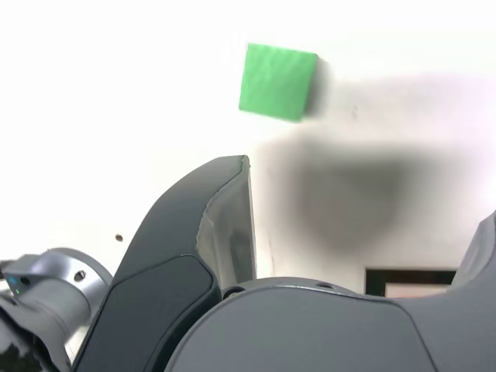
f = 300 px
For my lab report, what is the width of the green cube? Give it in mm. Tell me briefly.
I'd estimate 38 mm.
